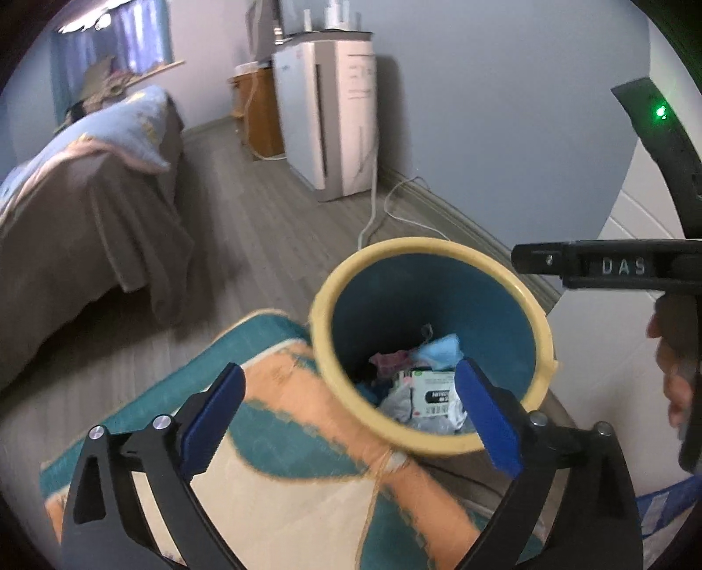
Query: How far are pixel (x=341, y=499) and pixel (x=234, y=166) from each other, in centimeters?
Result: 148.8 centimeters
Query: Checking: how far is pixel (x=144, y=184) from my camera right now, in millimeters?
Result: 461 millimeters
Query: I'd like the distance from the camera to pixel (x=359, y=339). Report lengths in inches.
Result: 14.9 inches
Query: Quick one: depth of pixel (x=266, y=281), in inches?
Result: 26.2 inches
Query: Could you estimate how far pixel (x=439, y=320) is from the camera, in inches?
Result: 16.2 inches
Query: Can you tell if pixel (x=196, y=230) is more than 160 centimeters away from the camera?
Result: Nope
